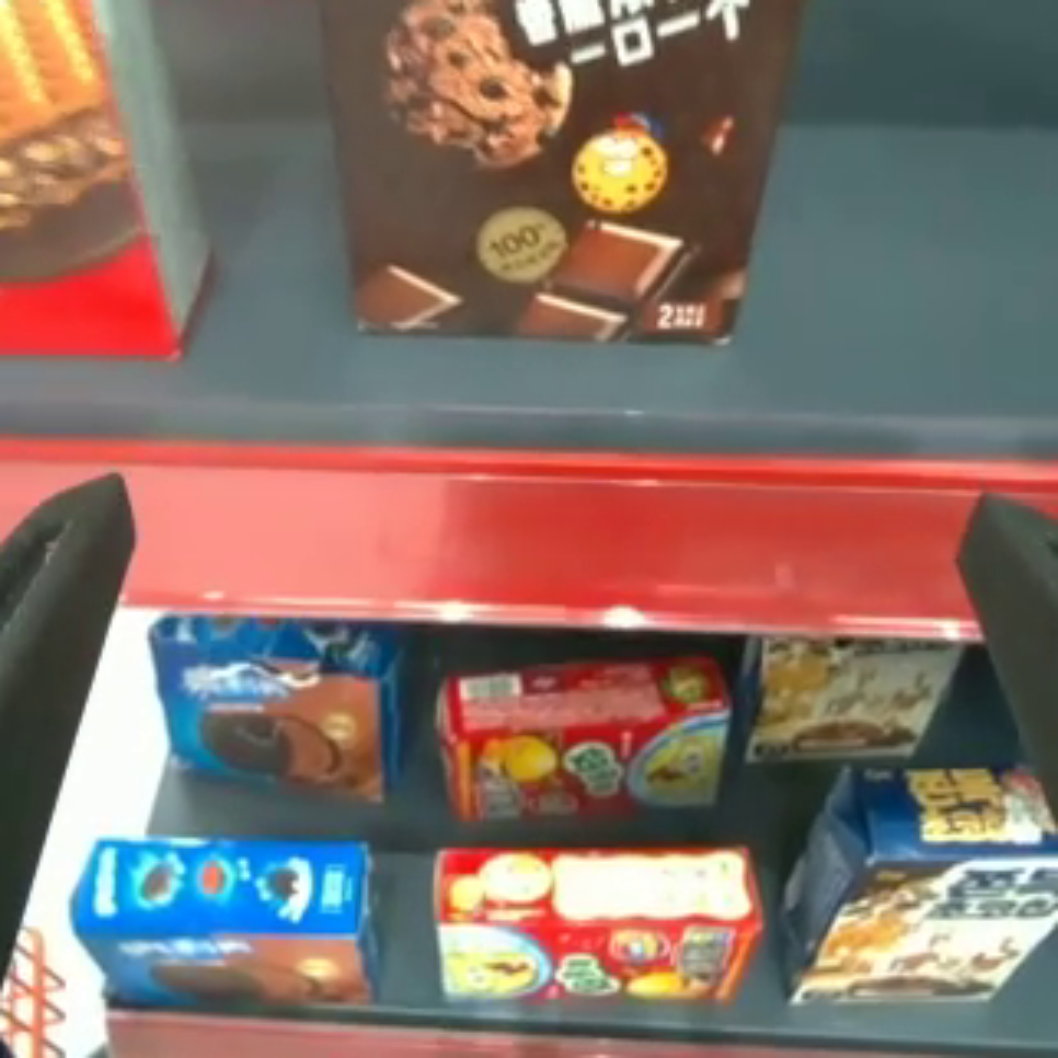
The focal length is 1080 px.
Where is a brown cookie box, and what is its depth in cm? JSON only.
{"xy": [455, 156], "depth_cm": 22.0}
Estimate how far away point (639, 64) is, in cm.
20.3
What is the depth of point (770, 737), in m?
0.617
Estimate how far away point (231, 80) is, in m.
0.334
